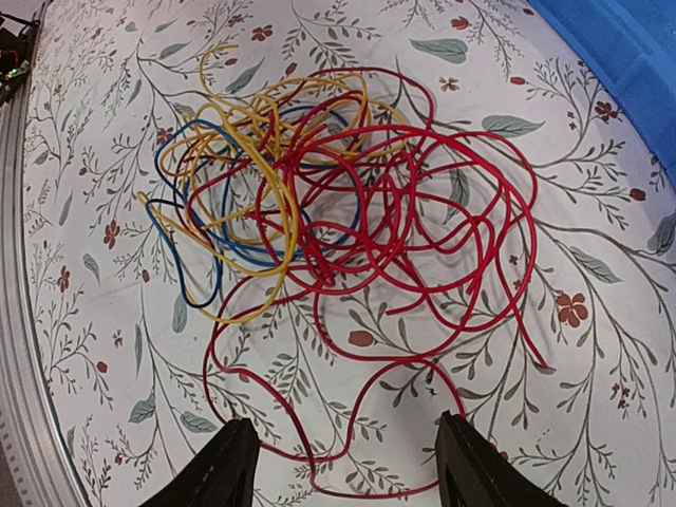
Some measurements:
Relative to my fingers, the blue bin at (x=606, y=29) is on my right.
The fingertips would come level with the blue bin after a forward move of 7 cm.
The gripper, to aim squarely at the blue bin, must move in the image up.
